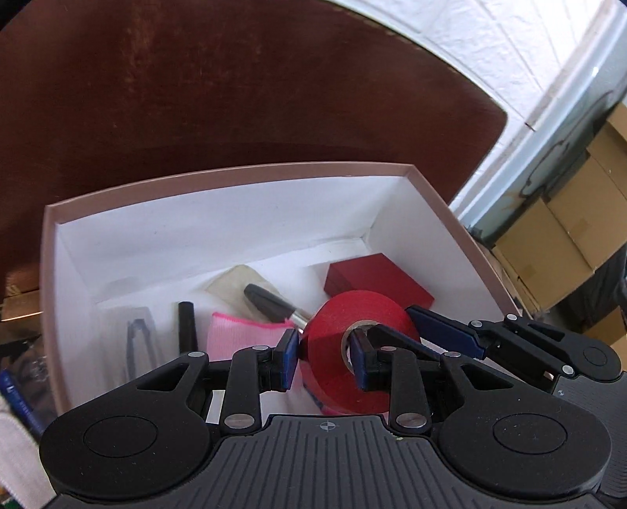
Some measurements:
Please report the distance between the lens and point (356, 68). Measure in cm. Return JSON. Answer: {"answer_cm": 16}
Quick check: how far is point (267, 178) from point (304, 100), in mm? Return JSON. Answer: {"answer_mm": 60}
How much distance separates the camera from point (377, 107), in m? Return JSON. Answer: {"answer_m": 0.20}
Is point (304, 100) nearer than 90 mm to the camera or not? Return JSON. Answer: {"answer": false}
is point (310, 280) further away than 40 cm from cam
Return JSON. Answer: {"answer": false}
